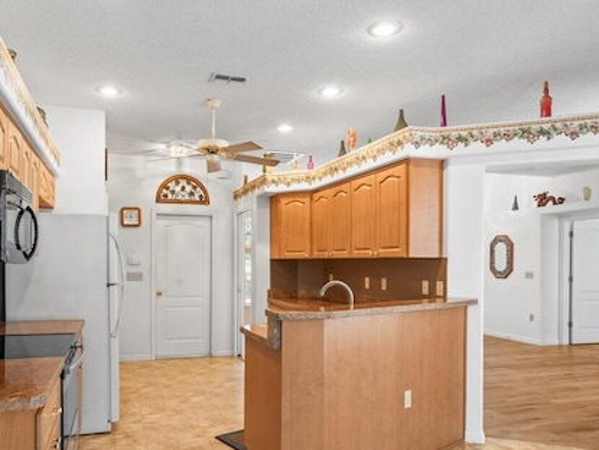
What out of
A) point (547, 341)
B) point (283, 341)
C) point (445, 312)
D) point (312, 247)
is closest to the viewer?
point (283, 341)

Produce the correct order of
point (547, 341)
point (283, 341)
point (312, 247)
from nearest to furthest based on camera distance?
point (283, 341) < point (312, 247) < point (547, 341)

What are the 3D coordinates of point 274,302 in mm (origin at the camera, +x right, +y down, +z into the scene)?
(-293, 898, 5701)

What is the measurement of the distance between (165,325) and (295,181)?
102 inches

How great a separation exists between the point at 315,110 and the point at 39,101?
8.00 feet

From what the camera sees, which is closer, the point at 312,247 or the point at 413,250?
the point at 413,250

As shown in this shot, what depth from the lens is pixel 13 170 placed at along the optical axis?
8.52 feet

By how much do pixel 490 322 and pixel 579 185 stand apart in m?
2.75

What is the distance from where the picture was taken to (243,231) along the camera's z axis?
21.7 ft

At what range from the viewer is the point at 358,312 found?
2.90m

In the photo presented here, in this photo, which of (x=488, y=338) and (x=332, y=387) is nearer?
(x=332, y=387)

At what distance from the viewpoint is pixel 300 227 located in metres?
5.78

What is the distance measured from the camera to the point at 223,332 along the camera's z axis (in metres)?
6.62

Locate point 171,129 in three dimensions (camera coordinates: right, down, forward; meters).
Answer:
(-1.34, -0.99, 5.09)

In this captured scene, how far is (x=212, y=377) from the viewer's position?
212 inches

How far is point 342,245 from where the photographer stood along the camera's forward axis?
5014mm

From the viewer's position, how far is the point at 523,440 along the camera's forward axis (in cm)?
371

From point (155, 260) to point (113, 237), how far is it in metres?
2.45

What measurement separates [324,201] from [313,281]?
138cm

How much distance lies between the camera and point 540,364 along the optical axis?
6420 millimetres

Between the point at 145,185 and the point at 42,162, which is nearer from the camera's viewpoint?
the point at 42,162

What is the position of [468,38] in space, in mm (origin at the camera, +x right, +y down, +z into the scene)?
(1023, -1140, 3229)

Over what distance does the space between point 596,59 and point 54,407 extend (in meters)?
3.93
